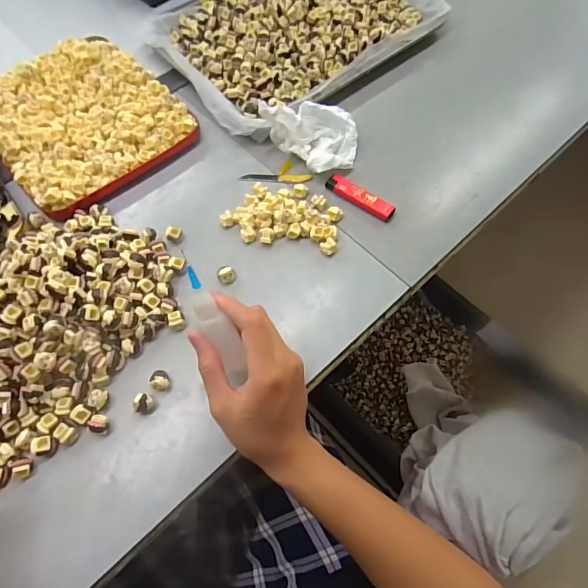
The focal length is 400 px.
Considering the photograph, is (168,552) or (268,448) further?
(168,552)

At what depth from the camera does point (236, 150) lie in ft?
1.558

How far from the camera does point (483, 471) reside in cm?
67.7

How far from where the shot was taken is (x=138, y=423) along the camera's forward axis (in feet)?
1.113

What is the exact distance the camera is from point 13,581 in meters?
0.291

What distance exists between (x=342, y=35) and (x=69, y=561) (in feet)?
2.058

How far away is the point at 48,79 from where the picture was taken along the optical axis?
1.631 ft

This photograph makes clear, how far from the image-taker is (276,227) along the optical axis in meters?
0.415

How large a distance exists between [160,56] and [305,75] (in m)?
0.197

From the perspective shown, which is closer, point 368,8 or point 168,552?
point 168,552

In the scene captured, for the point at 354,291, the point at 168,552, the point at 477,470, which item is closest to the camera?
the point at 354,291

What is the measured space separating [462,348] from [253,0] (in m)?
0.832

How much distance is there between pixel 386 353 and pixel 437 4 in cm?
70.1

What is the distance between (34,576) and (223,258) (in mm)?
291

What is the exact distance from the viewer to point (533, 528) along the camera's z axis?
2.107 feet

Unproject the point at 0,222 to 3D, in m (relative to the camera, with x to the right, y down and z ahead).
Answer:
(-0.304, -0.075, 0.420)

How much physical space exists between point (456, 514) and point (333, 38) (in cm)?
74.1

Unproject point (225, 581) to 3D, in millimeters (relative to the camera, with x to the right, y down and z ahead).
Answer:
(-75, 317, 446)

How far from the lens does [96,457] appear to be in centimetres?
32.7

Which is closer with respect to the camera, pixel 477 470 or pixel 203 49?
pixel 203 49

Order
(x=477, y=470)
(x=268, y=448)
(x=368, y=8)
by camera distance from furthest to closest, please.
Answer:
1. (x=477, y=470)
2. (x=368, y=8)
3. (x=268, y=448)

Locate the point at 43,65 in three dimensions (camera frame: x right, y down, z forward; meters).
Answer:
(-0.312, -0.284, 0.504)

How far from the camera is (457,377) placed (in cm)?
96.3
